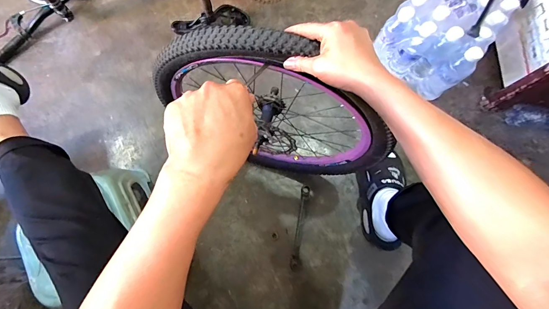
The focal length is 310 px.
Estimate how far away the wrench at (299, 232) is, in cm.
81.4
